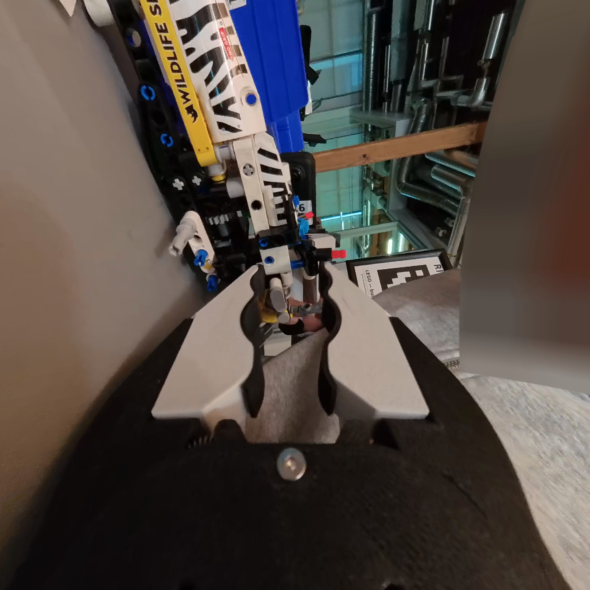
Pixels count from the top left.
**Question:** Now find how far the surface at (285, 261) is from the surface at (182, 259). I need it in centimeters.
**Answer:** It comes to 5.6 centimeters.

**Question:** How far off is the surface at (285, 261) from whoever took this picture? I need it in centimeters.
**Answer:** It's about 14.2 centimeters away.

**Question:** Determine whether the surface at (459, 151) is located at a distance greater than 600 centimeters from the camera.
**Answer:** No

**Question:** If you measured from the camera, would the surface at (126, 228) or the surface at (182, 259) be closer?
**Answer:** The surface at (126, 228) is closer.

**Question:** Order the surface at (192, 148) and the surface at (472, 63) by distance to the camera: which is closest?
**Answer:** The surface at (192, 148) is in front.

**Question:** Tell me the distance from the viewpoint to the surface at (435, 183). I need it in centimeters.
**Answer:** I'd say 330.8 centimeters.

**Question:** Q: distance between the surface at (435, 183) and the surface at (192, 148)? I need it in centimeters.
**Answer:** Just about 399.4 centimeters.

**Question:** Find the real distance, not the image one, between the surface at (459, 151) and the surface at (472, 63). I need it in centimeters.
**Answer:** approx 134.7 centimeters

